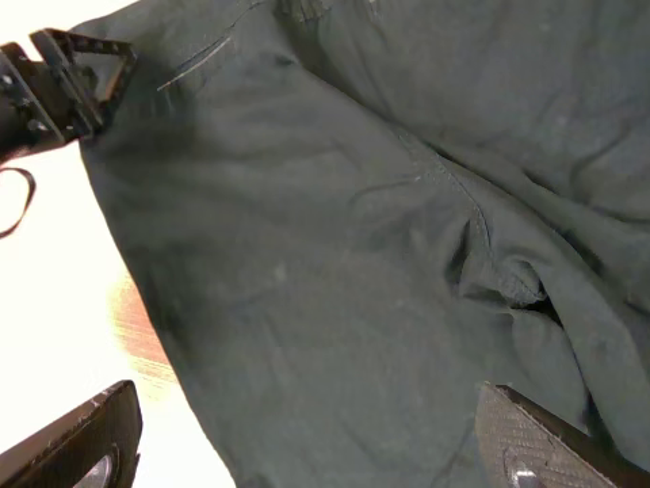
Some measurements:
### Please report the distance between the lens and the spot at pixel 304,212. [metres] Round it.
0.33

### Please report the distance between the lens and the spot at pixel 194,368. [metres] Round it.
0.34

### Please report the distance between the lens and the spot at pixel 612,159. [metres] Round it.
0.28

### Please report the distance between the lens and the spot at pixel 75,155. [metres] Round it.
0.38

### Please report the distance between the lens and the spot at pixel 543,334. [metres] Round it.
0.28

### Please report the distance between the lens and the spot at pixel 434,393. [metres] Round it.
0.30

